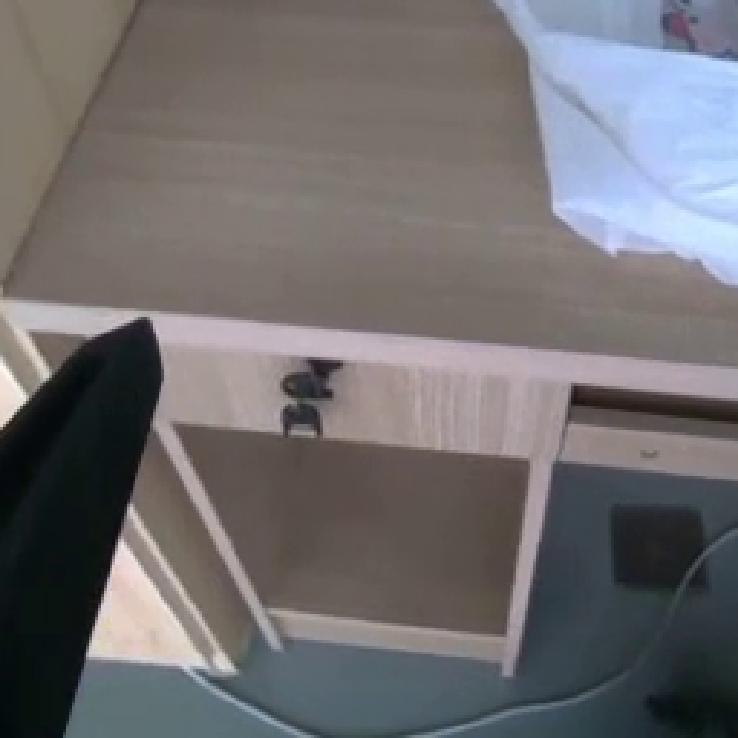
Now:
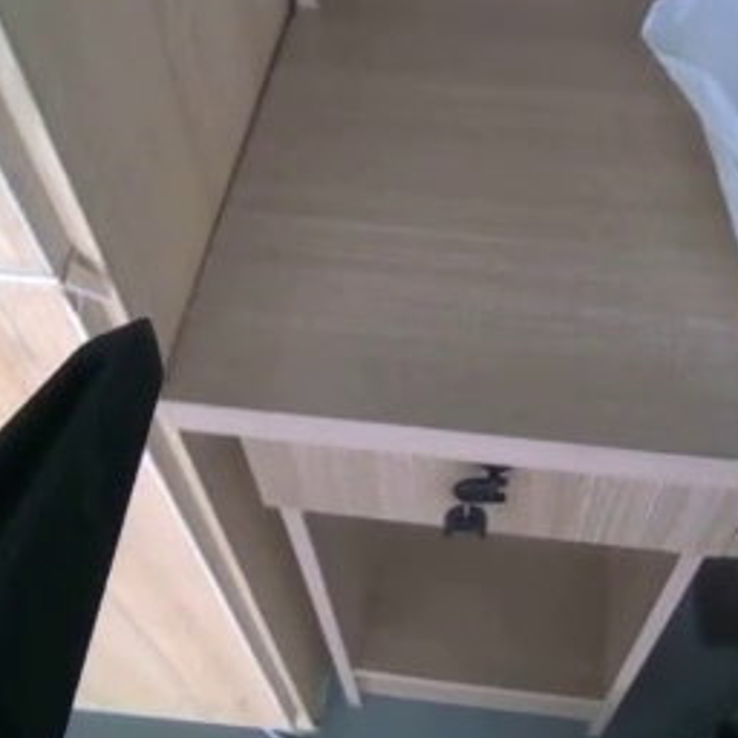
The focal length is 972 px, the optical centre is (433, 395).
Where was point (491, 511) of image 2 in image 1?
[323, 410]
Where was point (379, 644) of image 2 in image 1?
[291, 583]
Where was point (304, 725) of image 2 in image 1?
[223, 665]
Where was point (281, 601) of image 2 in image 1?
[177, 528]
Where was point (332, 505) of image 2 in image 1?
[193, 415]
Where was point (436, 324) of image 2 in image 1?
[267, 231]
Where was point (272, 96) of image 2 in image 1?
[137, 31]
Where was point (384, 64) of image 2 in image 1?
[247, 2]
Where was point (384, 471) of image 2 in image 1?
[226, 373]
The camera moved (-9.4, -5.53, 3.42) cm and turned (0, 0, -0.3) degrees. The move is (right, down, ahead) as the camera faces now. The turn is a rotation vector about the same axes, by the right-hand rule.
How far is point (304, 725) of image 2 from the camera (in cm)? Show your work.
Match in image 1: (223, 665)
Lens distortion: small
Without the rotation = (223, 665) rotated by (0, 0, 0.3) degrees = (222, 664)
Shift in x = 222 − 304 = -82 px
Pixels from centre = 222 − 433 = -211 px
Depth = (focal length × move right − pixels from centre × move ahead) ÷ shift = (972 × (-9.4) − (-211) × 3.42) ÷ (-82) = (-9136.8 − (-721.62)) ÷ (-82) = -8415.18 ÷ (-82) = 102.6 cm
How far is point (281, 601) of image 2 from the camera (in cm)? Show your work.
Match in image 1: (177, 528)
Lens distortion: small
Without the rotation = (177, 528) rotated by (0, 0, 0.3) degrees = (176, 527)
Shift in x = 176 − 281 = -105 px
Pixels from centre = 176 − 433 = -257 px
Depth = (focal length × move right − pixels from centre × move ahead) ÷ shift = (972 × (-9.4) − (-257) × 3.42) ÷ (-105) = (-9136.8 − (-878.94)) ÷ (-105) = -8257.86 ÷ (-105) = 78.6 cm
